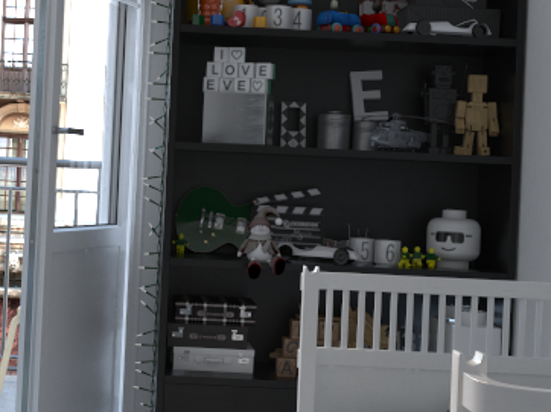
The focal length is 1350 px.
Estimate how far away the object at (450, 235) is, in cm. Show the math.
Edges: (452, 209), (452, 270)
Actual size ≈ 16.5 cm
Size in pixels = 270 - 209 = 61 px
Depth = focal length * actual size / size in pixels = 1350 * 16.5 / 61 = 365.2 cm
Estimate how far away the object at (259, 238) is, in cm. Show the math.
Edges: (263, 207), (277, 275)
Actual size ≈ 17.9 cm
Size in pixels = sqrt((277 - 263)^2 + (275 - 207)^2) = 69 px
Depth = focal length * actual size / size in pixels = 1350 * 17.9 / 69 = 350.2 cm
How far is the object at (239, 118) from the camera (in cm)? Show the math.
Edges: (202, 118), (267, 118)
Actual size ≈ 17.3 cm
Size in pixels = 267 - 202 = 65 px
Depth = focal length * actual size / size in pixels = 1350 * 17.3 / 65 = 359.3 cm
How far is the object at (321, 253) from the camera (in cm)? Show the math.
Edges: (279, 253), (353, 255)
Actual size ≈ 19.8 cm
Size in pixels = sqrt((353 - 279)^2 + (255 - 253)^2) = 74 px
Depth = focal length * actual size / size in pixels = 1350 * 19.8 / 74 = 361.2 cm
